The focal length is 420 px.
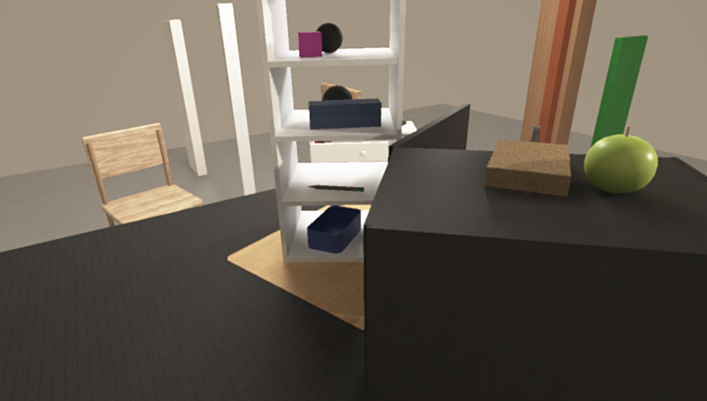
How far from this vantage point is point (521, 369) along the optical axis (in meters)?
0.40

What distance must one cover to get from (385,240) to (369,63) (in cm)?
45.1

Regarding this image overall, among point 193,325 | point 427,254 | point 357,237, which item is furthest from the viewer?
point 357,237

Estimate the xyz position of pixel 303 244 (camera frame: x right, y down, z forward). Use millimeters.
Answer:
(-114, 99, 950)

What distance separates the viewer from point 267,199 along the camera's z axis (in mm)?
1213

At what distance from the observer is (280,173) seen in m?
0.83

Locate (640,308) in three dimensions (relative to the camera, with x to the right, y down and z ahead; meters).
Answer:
(0.238, 0.090, 0.351)

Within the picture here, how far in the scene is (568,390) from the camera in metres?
0.40

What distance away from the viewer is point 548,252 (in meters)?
0.35

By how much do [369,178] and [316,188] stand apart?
131 mm

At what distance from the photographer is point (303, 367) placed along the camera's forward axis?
627 millimetres

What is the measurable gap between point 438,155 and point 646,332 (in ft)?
0.97

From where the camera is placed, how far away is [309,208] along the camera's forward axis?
1.15m

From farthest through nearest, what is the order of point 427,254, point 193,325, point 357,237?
point 357,237 > point 193,325 > point 427,254

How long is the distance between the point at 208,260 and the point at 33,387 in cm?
37.5

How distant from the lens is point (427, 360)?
0.42 m

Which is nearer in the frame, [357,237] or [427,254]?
[427,254]

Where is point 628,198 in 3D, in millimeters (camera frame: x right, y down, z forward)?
(270, -2, 419)

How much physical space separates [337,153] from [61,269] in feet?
6.01

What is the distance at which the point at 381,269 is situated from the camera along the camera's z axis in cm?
38.6

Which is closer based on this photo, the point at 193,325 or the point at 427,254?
the point at 427,254

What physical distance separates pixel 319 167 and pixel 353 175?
0.10m
